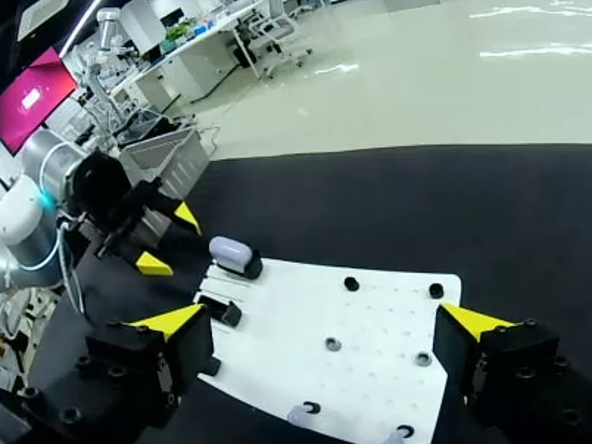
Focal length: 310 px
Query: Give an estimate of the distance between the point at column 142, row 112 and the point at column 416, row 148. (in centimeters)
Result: 296.0 centimeters
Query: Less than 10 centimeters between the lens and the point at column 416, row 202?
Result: no
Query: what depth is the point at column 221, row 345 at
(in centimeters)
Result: 31.4 centimeters
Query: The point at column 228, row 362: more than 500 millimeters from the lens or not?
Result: no
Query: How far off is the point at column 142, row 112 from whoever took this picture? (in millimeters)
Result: 2631 millimeters
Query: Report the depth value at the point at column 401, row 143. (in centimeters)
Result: 154.3 centimeters
